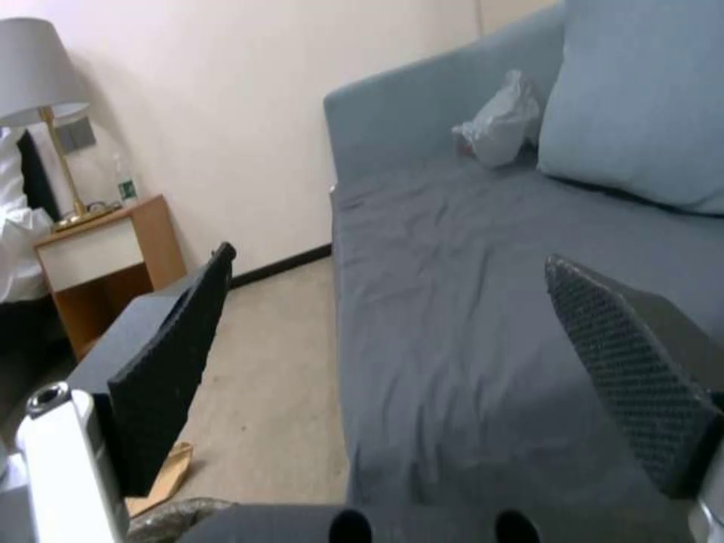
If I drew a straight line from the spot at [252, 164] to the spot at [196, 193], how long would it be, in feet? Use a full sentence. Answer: The segment joining the spot at [252, 164] and the spot at [196, 193] has a length of 0.9 feet.
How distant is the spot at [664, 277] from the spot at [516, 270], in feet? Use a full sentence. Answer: The distance of the spot at [516, 270] from the spot at [664, 277] is about 0.5 feet.
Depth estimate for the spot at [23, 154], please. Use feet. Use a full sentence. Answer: Relative to the camera, the spot at [23, 154] sits at a depth of 4.9 feet.
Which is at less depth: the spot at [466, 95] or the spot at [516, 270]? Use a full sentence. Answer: Comparing the spot at [466, 95] and the spot at [516, 270], the smaller distance from the camera belongs to the spot at [516, 270].
